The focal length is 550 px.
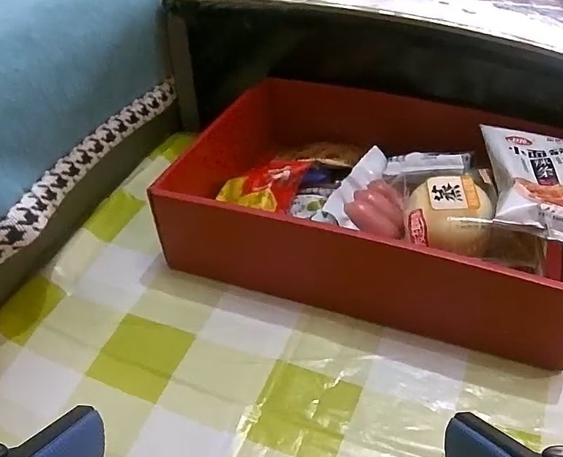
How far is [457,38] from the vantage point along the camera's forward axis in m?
0.373

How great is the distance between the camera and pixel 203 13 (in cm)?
46.0

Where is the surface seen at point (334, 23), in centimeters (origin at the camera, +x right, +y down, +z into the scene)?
(4.2, -16.6, 41.8)

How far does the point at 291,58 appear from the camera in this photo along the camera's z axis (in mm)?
461

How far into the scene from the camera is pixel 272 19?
17.24 inches

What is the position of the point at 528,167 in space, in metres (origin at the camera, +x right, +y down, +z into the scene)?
(0.163, -0.044, 0.336)

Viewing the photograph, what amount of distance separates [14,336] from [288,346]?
0.633ft

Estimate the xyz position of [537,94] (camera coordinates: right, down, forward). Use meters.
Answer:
(0.197, -0.108, 0.386)

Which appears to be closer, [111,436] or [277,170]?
[111,436]

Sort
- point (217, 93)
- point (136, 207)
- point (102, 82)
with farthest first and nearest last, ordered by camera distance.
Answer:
point (217, 93), point (136, 207), point (102, 82)

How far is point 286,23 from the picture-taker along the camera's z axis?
436mm

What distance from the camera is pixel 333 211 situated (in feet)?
1.191

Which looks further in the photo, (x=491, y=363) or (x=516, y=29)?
(x=516, y=29)

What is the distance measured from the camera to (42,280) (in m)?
0.383

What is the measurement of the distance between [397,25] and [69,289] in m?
0.311

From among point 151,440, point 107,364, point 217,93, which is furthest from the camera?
point 217,93

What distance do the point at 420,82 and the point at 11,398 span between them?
383 mm

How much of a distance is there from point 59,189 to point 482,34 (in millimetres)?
323

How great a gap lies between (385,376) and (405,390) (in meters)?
0.016

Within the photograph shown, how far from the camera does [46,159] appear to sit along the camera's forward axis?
362mm

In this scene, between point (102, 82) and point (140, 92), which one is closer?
point (102, 82)

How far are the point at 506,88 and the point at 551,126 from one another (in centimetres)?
4.8

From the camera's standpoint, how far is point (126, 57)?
433 mm
